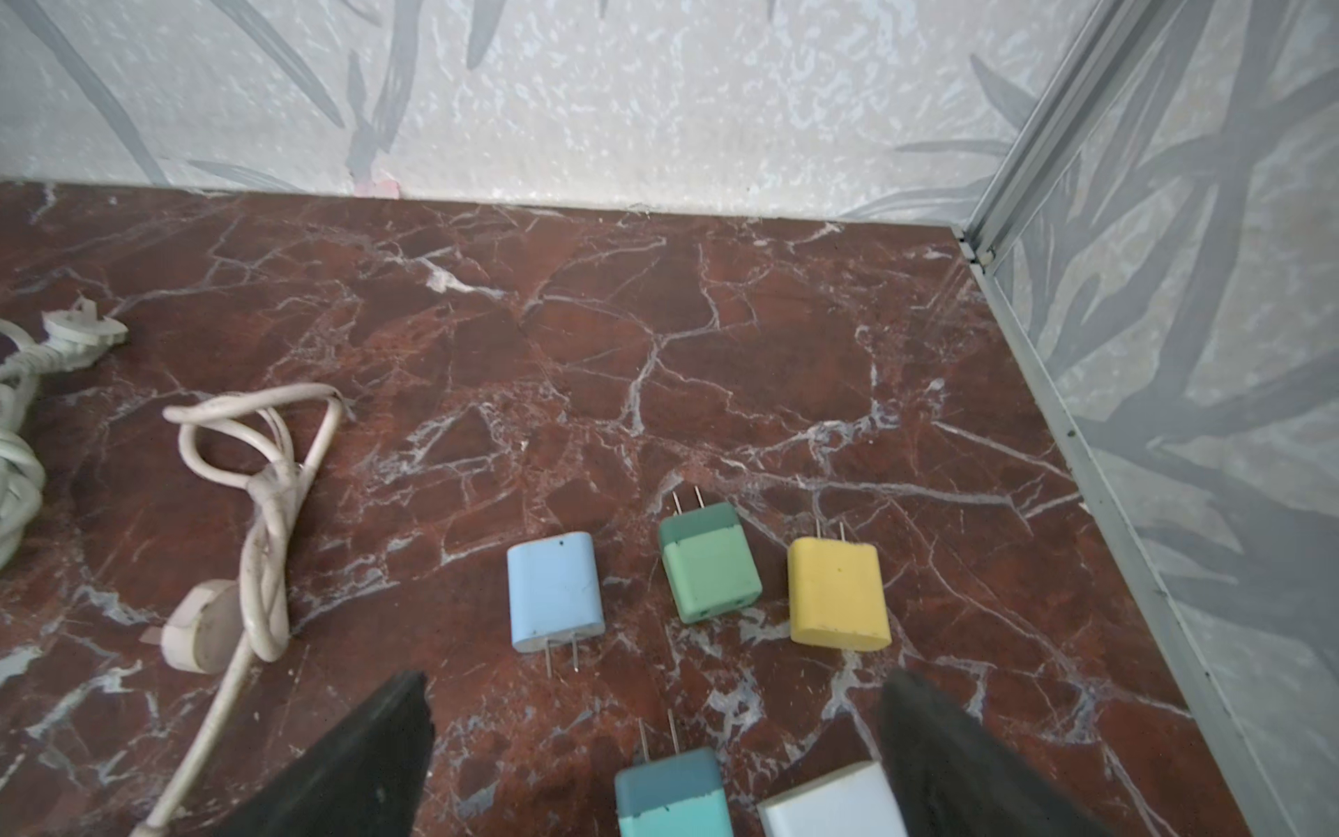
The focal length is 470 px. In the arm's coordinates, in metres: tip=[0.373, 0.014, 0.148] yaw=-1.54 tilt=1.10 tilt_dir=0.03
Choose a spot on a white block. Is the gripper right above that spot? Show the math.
White block: pixel (833, 804)
Going straight down, the gripper lands at: (653, 750)
Gap right in the image ~ 0.069 m
Gap up in the image ~ -0.017 m
Image right, in the arm's axes = (cos(yaw), sin(yaw)) = (cos(-1.54), sin(-1.54)) = (0.031, -1.000)
Image up, in the arm's axes = (-sin(yaw), cos(yaw)) = (1.000, 0.031)
Move = gap right * image right + gap up * image up = 0.069 * (0.031, -1.000) + (-0.017) * (1.000, 0.031) = (-0.015, -0.070) m
Goal = tip + move = (0.373, 0.014) + (-0.015, -0.070) = (0.358, -0.056) m
Length of the move = sqrt((-0.015)**2 + (-0.070)**2) = 0.072 m
Lined up (within 0.02 m)? 0.072 >= 0.02, so no
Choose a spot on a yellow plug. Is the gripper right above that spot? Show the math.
Yellow plug: pixel (836, 595)
Going straight down, the gripper lands at: (653, 750)
Gap right in the image ~ 0.086 m
Gap up in the image ~ 0.056 m
Image right, in the arm's axes = (cos(yaw), sin(yaw)) = (cos(-1.54), sin(-1.54)) = (0.031, -1.000)
Image up, in the arm's axes = (-sin(yaw), cos(yaw)) = (1.000, 0.031)
Move = gap right * image right + gap up * image up = 0.086 * (0.031, -1.000) + 0.056 * (1.000, 0.031) = (0.059, -0.084) m
Goal = tip + move = (0.373, 0.014) + (0.059, -0.084) = (0.432, -0.070) m
Length of the move = sqrt(0.059**2 + (-0.084)**2) = 0.103 m
Lined up (within 0.02 m)? 0.103 >= 0.02, so no
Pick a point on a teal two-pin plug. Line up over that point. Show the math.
Teal two-pin plug: pixel (670, 794)
Going straight down, the gripper lands at: (653, 750)
Gap right in the image ~ 0.007 m
Gap up in the image ~ -0.015 m
Image right, in the arm's axes = (cos(yaw), sin(yaw)) = (cos(-1.54), sin(-1.54)) = (0.031, -1.000)
Image up, in the arm's axes = (-sin(yaw), cos(yaw)) = (1.000, 0.031)
Move = gap right * image right + gap up * image up = 0.007 * (0.031, -1.000) + (-0.015) * (1.000, 0.031) = (-0.015, -0.007) m
Goal = tip + move = (0.373, 0.014) + (-0.015, -0.007) = (0.358, 0.007) m
Length of the move = sqrt((-0.015)**2 + (-0.007)**2) = 0.017 m
Already lined up (within 0.02 m)? 0.017 < 0.02, so yes
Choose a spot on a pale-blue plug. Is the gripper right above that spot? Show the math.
Pale-blue plug: pixel (554, 590)
Going straight down, the gripper lands at: (653, 750)
Gap right in the image ~ -0.047 m
Gap up in the image ~ 0.056 m
Image right, in the arm's axes = (cos(yaw), sin(yaw)) = (cos(-1.54), sin(-1.54)) = (0.031, -1.000)
Image up, in the arm's axes = (-sin(yaw), cos(yaw)) = (1.000, 0.031)
Move = gap right * image right + gap up * image up = -0.047 * (0.031, -1.000) + 0.056 * (1.000, 0.031) = (0.055, 0.049) m
Goal = tip + move = (0.373, 0.014) + (0.055, 0.049) = (0.428, 0.063) m
Length of the move = sqrt(0.055**2 + 0.049**2) = 0.074 m
Lined up (within 0.02 m)? 0.074 >= 0.02, so no
